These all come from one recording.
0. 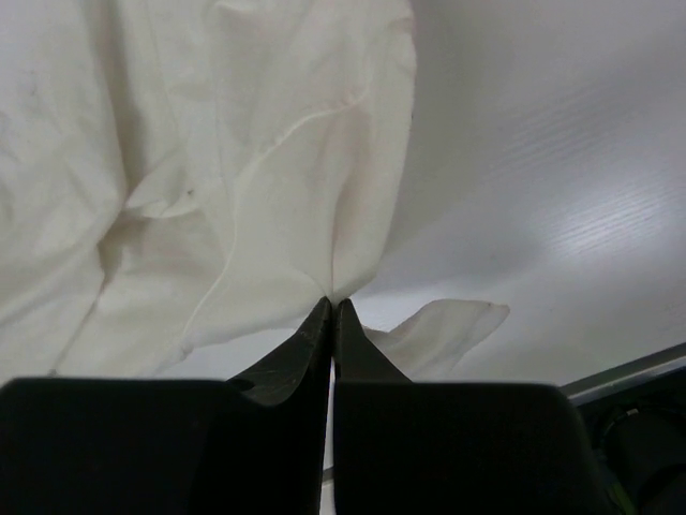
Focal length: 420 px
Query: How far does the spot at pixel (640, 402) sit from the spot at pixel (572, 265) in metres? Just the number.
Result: 0.11
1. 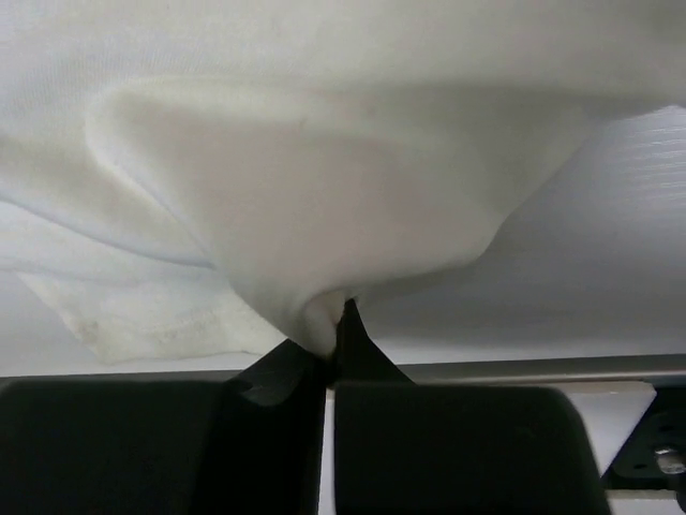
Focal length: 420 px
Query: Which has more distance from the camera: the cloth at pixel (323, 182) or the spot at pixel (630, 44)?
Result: cloth at pixel (323, 182)
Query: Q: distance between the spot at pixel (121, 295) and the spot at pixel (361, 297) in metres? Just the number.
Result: 0.09
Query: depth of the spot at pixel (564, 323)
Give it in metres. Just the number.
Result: 0.15
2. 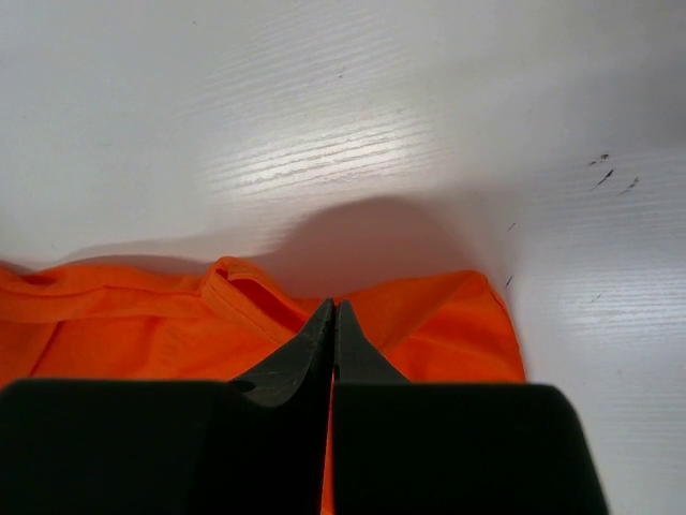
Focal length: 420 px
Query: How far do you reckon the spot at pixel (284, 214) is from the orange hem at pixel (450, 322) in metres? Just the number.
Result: 0.14
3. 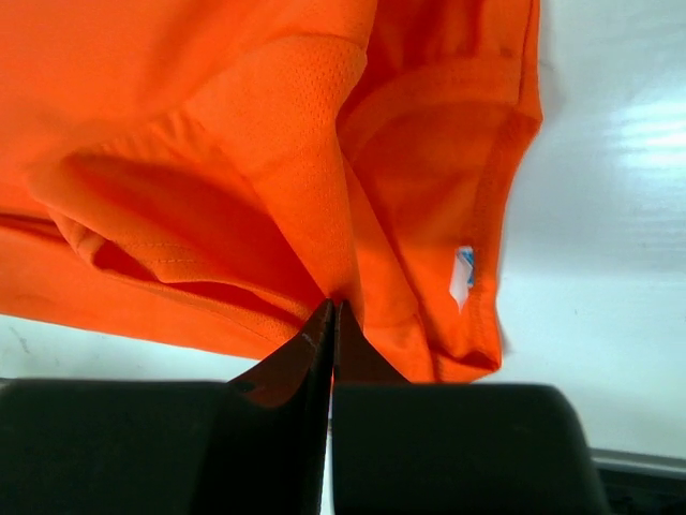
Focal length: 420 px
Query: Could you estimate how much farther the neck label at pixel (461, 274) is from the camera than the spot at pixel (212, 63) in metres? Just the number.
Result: 0.03
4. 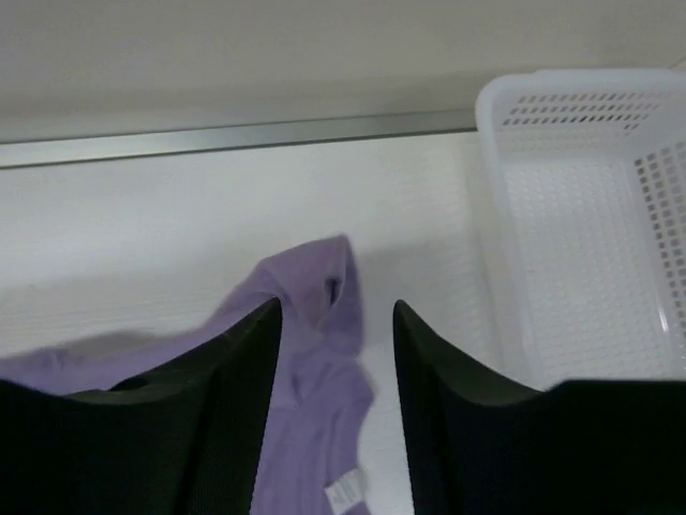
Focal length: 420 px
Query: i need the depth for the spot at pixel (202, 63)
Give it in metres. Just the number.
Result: 0.29
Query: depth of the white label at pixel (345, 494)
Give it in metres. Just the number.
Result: 0.35
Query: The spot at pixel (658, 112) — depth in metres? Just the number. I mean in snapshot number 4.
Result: 0.41
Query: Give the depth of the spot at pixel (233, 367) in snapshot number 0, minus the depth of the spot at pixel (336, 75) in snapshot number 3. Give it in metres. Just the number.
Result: 0.22
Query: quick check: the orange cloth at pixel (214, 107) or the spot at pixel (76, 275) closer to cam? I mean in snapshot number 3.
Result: orange cloth at pixel (214, 107)
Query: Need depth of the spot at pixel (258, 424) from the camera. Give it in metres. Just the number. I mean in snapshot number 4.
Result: 0.12
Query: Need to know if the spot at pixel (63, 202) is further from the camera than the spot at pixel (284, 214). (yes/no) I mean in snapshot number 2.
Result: yes
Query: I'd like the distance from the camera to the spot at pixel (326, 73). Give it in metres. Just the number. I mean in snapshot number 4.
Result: 0.33
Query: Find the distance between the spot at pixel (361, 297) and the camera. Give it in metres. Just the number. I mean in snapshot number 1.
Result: 0.15
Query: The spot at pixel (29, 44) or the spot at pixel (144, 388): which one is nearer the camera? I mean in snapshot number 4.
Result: spot at pixel (144, 388)
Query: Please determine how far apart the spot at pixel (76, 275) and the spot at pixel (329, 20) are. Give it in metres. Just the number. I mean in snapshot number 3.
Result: 0.27
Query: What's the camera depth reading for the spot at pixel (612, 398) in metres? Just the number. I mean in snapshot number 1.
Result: 0.17
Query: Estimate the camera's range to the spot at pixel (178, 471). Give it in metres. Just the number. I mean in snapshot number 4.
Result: 0.07
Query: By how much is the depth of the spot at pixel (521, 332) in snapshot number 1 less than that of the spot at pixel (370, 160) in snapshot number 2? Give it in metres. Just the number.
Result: 0.11
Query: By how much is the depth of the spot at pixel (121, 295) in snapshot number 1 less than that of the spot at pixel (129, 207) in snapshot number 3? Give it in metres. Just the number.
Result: 0.05
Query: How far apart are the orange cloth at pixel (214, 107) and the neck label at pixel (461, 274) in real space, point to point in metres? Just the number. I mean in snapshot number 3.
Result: 0.13
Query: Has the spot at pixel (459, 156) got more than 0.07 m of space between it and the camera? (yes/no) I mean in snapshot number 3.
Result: yes
